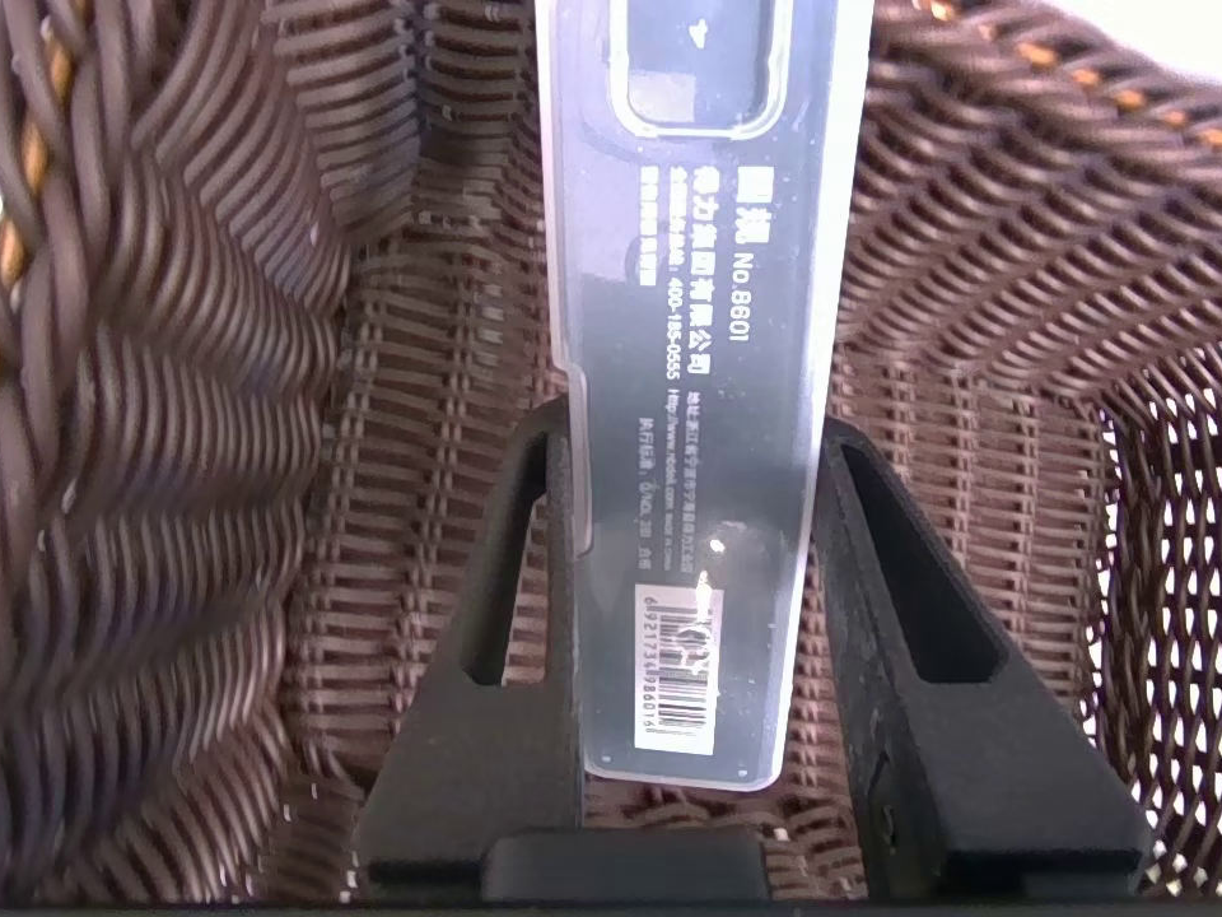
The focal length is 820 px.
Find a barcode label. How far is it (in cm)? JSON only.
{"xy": [679, 613], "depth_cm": 16.8}
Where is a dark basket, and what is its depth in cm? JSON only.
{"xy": [220, 367], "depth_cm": 13.2}
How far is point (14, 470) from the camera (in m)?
0.086
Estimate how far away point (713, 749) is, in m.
0.183
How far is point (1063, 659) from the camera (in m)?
0.247
